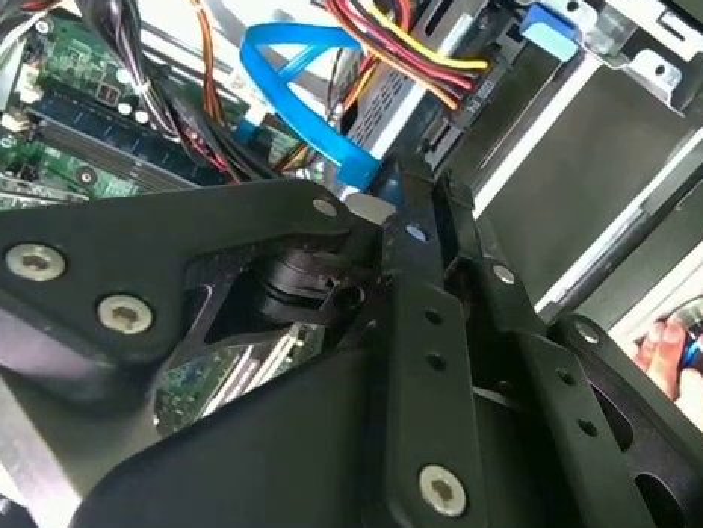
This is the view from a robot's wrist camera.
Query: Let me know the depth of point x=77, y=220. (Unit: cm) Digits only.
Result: 8.0
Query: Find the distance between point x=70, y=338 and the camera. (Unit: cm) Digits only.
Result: 6.6
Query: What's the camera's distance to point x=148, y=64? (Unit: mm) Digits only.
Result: 254
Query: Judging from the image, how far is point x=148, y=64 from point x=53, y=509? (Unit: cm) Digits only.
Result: 22.4
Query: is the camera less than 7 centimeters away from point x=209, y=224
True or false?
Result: False
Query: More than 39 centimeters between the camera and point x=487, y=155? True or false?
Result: False
